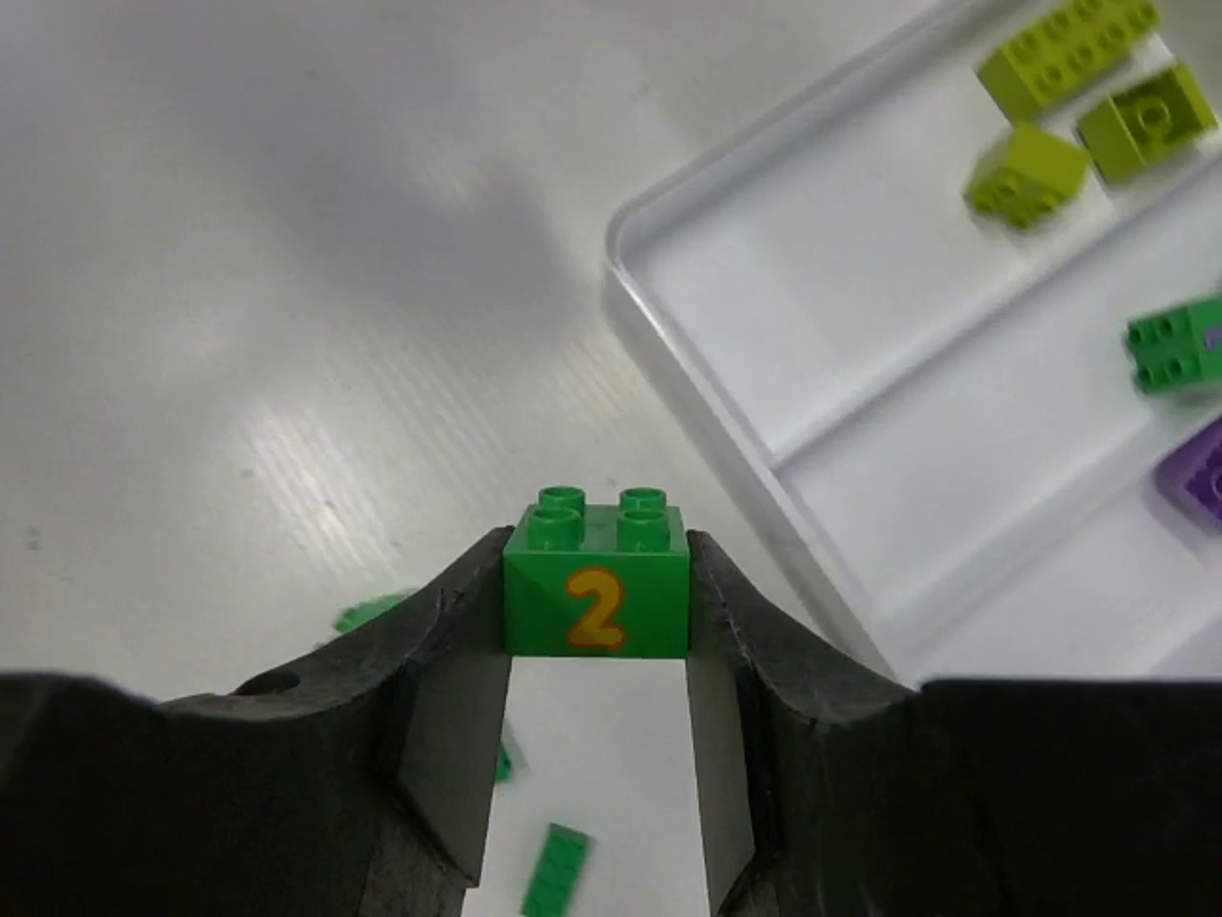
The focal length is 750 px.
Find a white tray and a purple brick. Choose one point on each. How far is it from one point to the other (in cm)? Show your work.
White tray: pixel (898, 371), depth ≈ 30.4 cm
Purple brick: pixel (1190, 472), depth ≈ 28.3 cm
Difference in the image plane ≈ 11.2 cm
Depth difference = 30.4 − 28.3 = 2.1 cm
Total distance = √(difference in the image plane² + depth difference²) = √(11.2² + 2.1²) = 11.4 cm
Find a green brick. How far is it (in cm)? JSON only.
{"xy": [596, 574], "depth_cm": 12.6}
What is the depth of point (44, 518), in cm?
28.6
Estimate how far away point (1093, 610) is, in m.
0.30
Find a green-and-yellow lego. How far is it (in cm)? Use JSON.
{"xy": [1148, 123], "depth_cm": 30.0}
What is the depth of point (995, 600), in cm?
29.9
